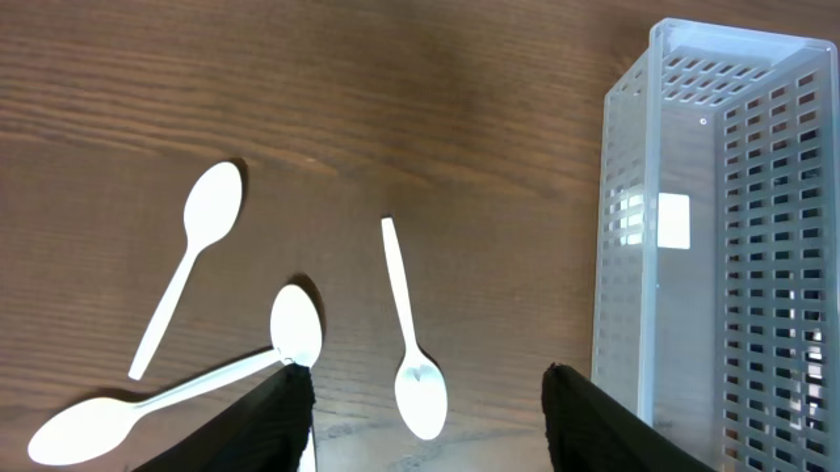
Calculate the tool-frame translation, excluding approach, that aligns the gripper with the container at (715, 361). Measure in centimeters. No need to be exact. right 24, down 17
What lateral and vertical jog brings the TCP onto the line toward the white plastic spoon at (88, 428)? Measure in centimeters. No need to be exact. left 23, down 18
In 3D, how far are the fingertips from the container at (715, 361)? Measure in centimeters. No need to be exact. 35
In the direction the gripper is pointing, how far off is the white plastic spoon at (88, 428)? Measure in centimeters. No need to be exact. 14
